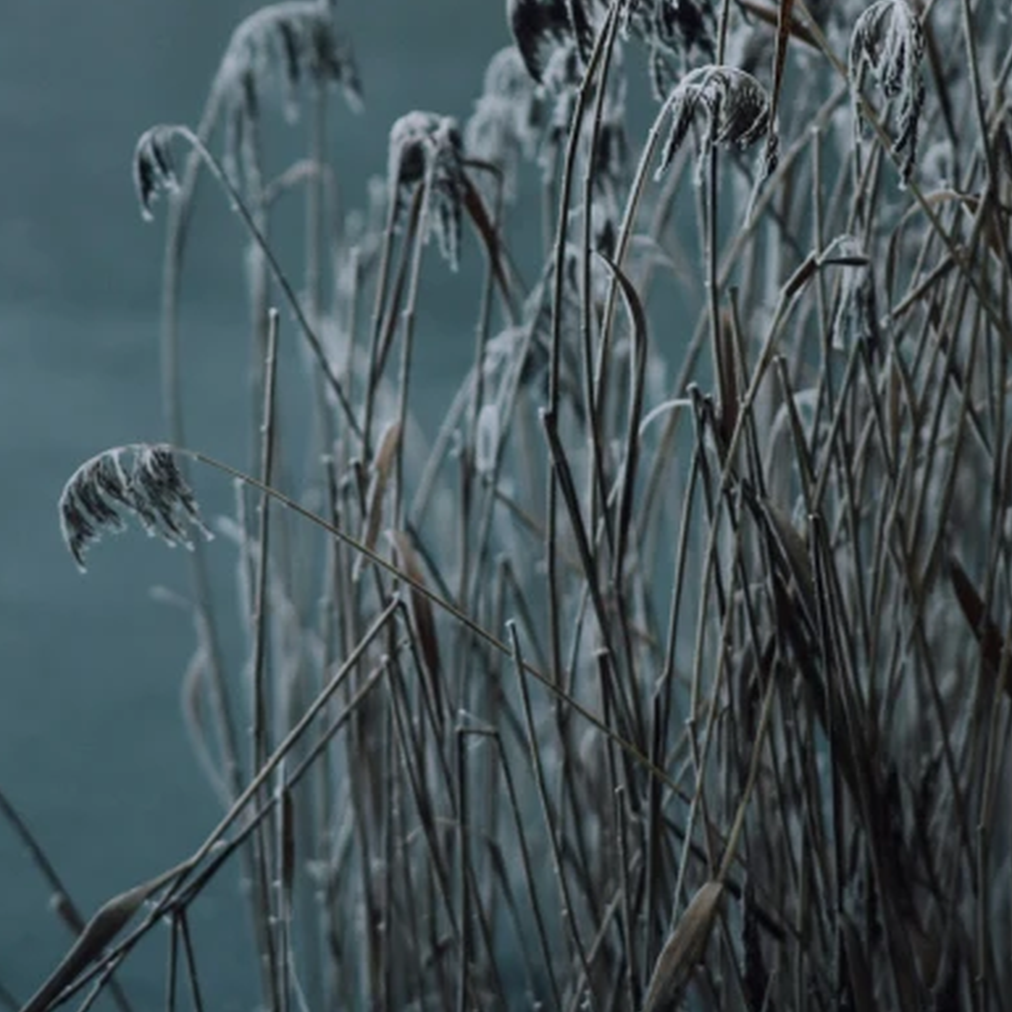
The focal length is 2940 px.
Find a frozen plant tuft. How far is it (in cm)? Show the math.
Pixel: (892, 72)
Edge pixels: (881, 1), (905, 177)
Size in pixels = sqrt((905 - 881)^2 + (177 - 1)^2) = 178 px
Real size: about 12.0 cm
Depth = focal length * real size / size in pixels = 2940 * 12.0 / 178 = 198.2 cm
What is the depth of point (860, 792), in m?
2.285
